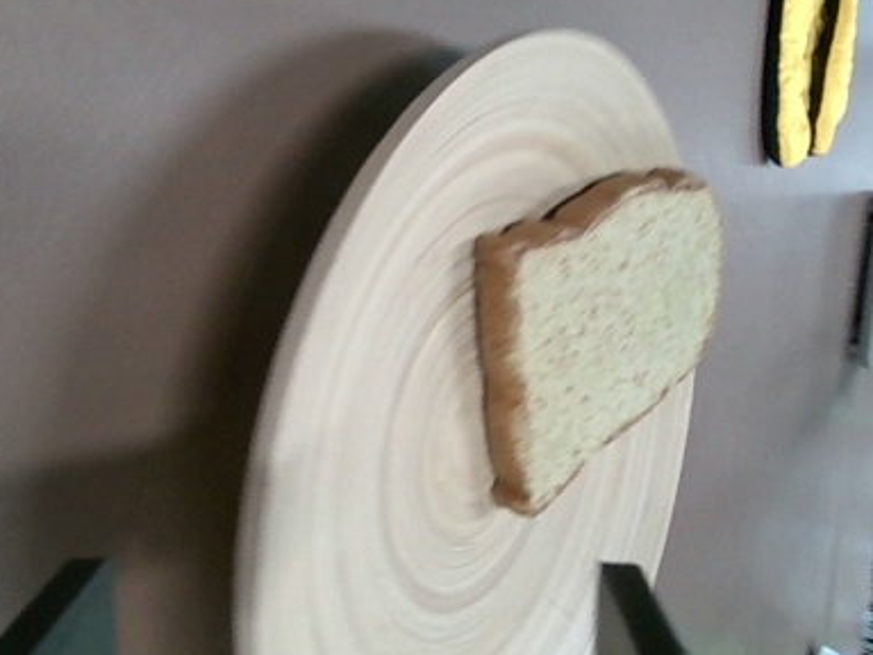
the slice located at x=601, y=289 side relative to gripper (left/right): right
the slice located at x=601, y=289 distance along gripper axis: 19.5cm
